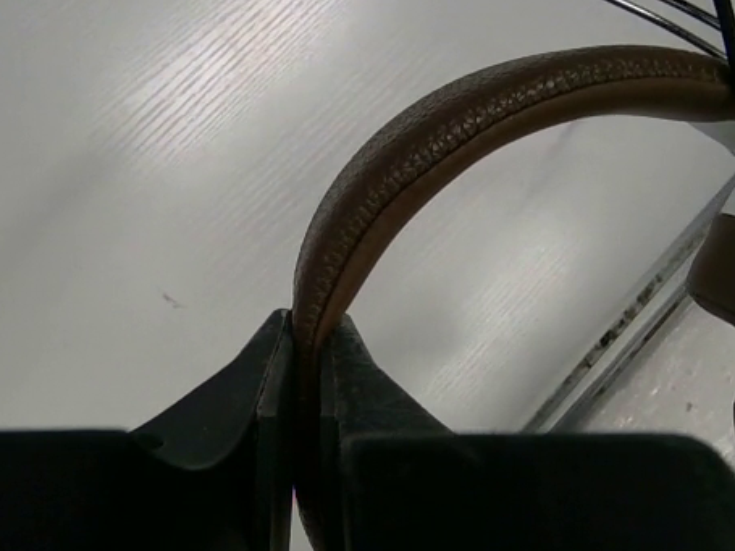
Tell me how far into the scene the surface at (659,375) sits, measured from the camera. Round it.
39 centimetres
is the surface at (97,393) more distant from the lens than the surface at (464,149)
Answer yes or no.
Yes
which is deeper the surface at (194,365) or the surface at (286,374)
The surface at (194,365)
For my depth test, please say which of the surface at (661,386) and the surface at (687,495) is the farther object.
The surface at (661,386)
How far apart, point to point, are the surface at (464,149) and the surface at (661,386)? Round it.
33 centimetres
